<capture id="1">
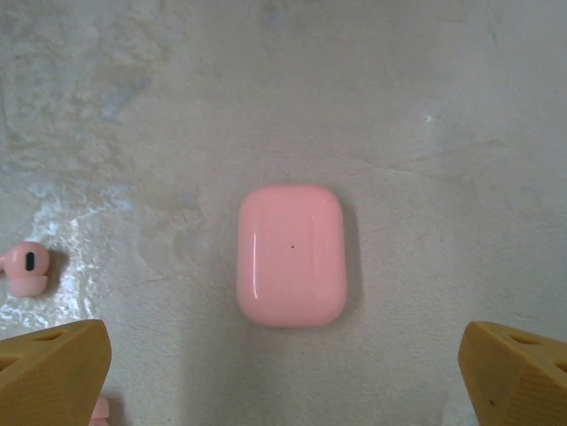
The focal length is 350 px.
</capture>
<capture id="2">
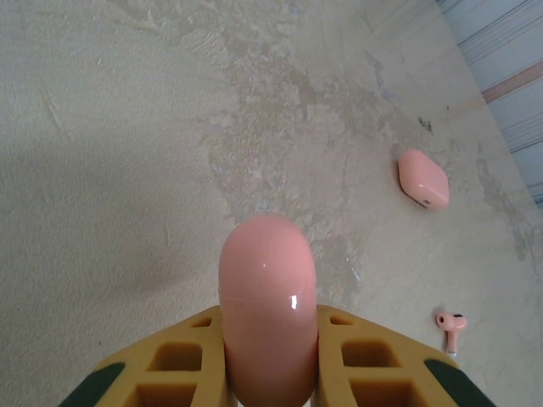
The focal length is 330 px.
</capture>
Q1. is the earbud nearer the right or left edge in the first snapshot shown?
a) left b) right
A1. a

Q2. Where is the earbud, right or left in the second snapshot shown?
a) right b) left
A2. a

